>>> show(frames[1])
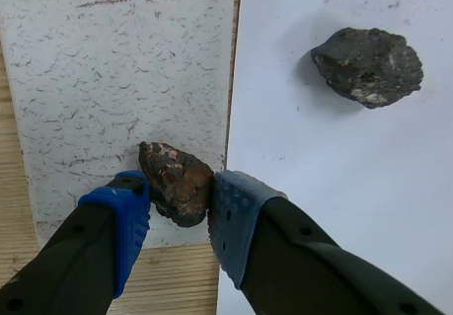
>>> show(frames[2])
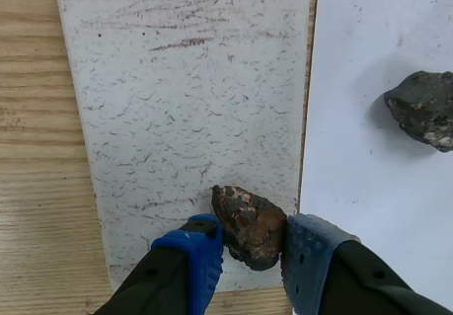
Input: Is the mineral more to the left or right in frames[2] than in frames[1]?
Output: right
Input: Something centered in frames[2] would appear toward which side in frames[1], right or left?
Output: left
